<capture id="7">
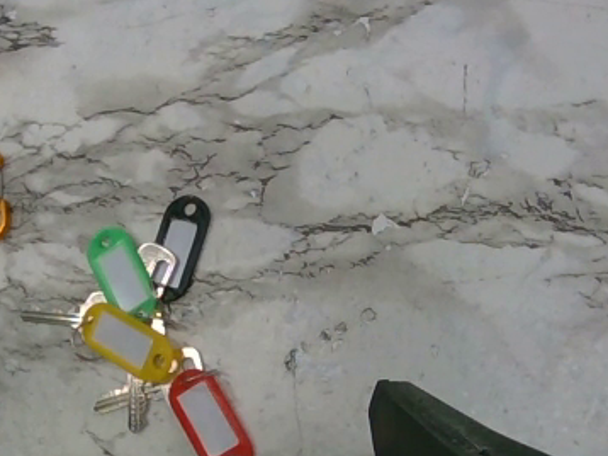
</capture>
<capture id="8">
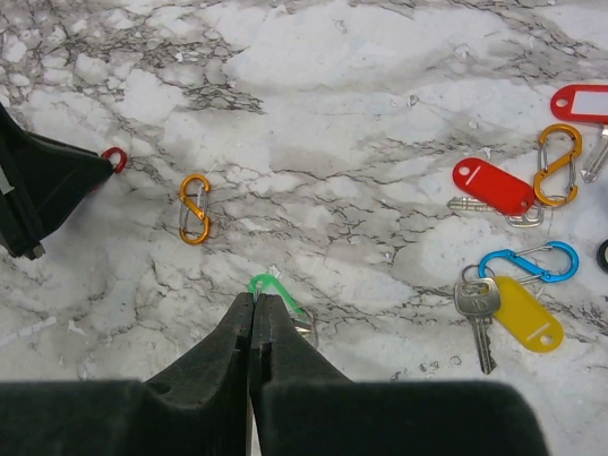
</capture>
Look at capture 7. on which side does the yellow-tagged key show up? left
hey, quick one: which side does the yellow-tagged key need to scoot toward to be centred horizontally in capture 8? left
